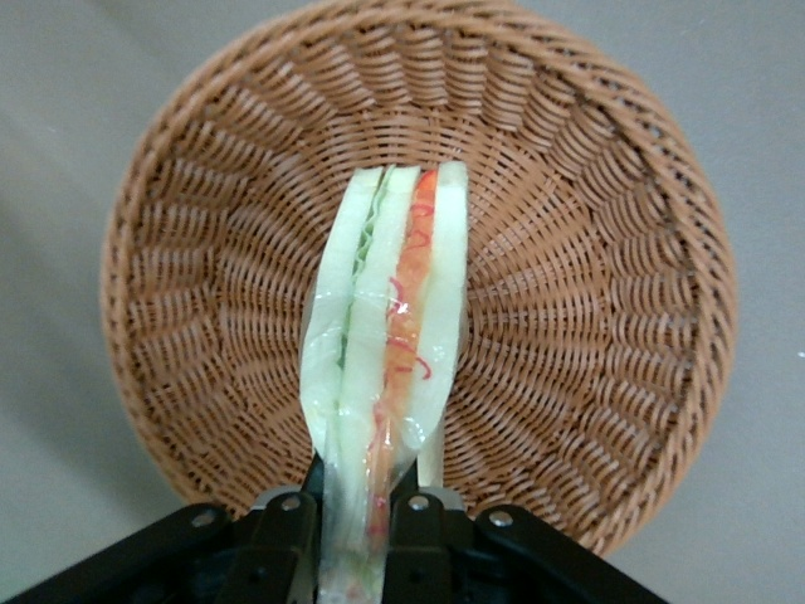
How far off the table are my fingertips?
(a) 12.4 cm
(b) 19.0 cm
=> (a)
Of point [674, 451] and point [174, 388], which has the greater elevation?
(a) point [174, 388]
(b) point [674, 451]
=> (b)
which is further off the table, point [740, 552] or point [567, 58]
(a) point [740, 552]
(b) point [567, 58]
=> (b)
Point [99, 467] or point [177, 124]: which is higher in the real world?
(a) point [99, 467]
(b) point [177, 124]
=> (b)
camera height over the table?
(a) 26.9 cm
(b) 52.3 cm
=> (a)
